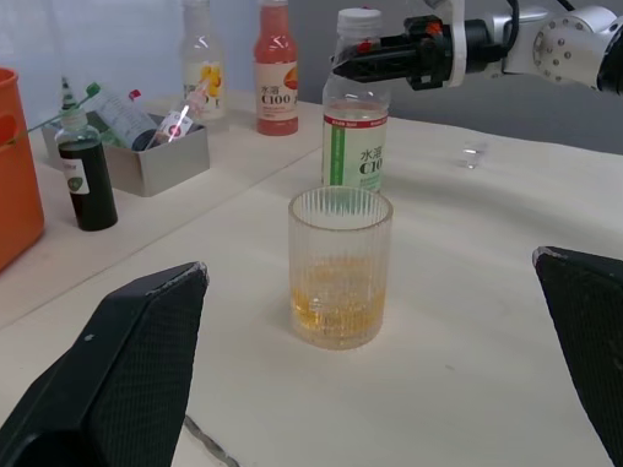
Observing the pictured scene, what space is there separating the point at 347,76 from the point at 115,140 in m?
0.31

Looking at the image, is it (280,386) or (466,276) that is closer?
(280,386)

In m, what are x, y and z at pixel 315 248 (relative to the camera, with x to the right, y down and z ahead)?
(0.003, 0.009, 0.299)

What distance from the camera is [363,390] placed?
301mm

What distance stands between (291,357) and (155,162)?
29.8 cm

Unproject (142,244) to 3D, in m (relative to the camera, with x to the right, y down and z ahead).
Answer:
(-0.157, 0.010, 0.454)

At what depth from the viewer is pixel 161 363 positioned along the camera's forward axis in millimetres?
76

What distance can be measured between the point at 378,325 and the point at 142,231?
258 millimetres

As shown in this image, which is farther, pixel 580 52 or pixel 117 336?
pixel 580 52

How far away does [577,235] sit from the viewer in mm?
459

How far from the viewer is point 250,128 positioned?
0.74 m

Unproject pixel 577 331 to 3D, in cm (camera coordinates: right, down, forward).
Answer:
(4.7, 1.7, 8.4)

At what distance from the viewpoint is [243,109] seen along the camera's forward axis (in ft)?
2.70

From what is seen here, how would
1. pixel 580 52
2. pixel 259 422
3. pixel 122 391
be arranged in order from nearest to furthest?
pixel 122 391 < pixel 259 422 < pixel 580 52

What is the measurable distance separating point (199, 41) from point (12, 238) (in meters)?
0.38

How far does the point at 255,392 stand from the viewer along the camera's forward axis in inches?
11.80

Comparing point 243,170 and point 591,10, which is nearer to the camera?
point 591,10

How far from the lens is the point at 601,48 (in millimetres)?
373

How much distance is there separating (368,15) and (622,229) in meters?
0.33

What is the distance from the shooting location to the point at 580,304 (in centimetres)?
8.2

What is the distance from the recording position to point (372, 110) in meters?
0.45

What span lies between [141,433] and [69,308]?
1.135ft

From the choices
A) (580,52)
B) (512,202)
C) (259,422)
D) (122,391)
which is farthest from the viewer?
(512,202)
